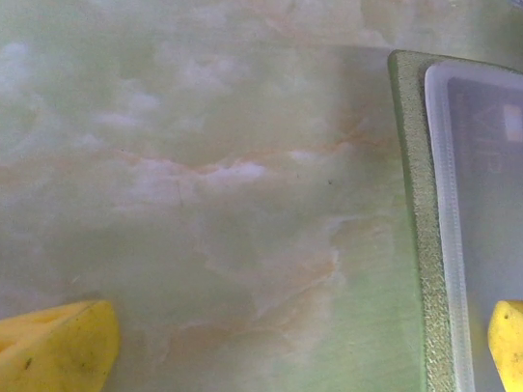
Could you work out how far sideways the hand has to go to line up with the card at 513,187?
right: 2.4 in

How far must I push the gripper forward so the fingertips line up with the card at 513,187?
1.1 in

Find the gripper-frame vertical offset from the pointing axis to the card at 513,187.
up: 0.6 in

